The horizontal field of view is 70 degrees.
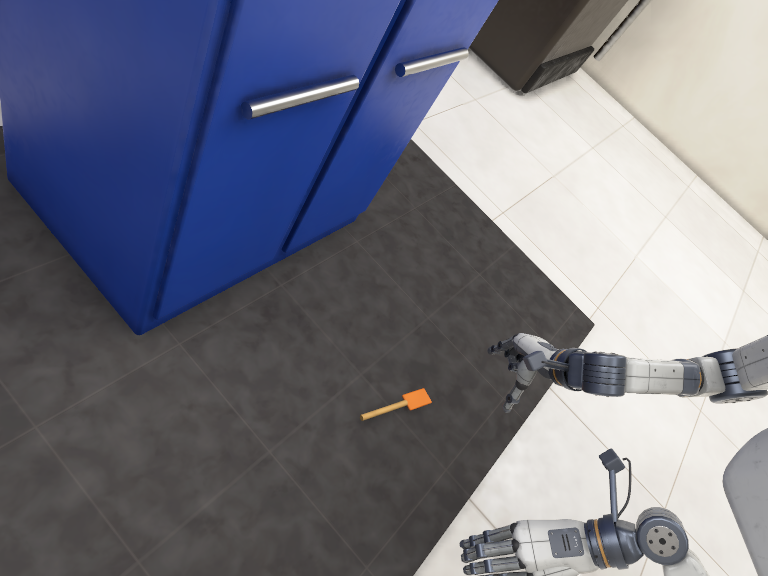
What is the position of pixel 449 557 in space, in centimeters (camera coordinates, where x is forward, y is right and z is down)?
(99.0, 11.8, 48.7)

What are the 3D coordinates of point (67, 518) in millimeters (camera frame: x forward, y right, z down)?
(766, -443, 322)

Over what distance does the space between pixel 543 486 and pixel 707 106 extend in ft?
6.743

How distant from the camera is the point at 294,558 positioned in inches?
34.14

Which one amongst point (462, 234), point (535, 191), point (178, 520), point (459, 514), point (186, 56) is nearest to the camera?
point (186, 56)

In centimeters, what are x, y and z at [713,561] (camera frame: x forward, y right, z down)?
(126.6, 76.1, 63.2)

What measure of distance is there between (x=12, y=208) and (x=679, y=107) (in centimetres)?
259.2

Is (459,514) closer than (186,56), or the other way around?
(186,56)

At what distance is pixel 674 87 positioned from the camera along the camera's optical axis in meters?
2.460

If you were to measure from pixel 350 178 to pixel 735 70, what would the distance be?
2.095 m

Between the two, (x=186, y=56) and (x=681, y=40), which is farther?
(x=681, y=40)

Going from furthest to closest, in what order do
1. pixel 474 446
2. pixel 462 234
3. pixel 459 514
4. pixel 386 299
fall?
pixel 462 234 > pixel 386 299 > pixel 474 446 > pixel 459 514

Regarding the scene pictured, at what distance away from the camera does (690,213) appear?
228.6 centimetres

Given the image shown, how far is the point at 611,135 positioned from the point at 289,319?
6.138 ft

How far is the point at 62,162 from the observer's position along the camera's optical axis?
0.835 m

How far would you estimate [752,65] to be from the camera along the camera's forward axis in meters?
2.259

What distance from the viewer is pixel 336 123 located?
2.745ft

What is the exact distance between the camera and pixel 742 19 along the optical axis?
221.6 centimetres

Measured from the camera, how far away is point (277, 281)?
1150mm

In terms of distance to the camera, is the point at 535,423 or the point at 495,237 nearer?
the point at 535,423

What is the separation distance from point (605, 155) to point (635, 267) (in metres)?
0.612

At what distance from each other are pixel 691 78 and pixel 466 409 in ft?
6.778

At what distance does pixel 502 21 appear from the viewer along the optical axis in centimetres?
207.4
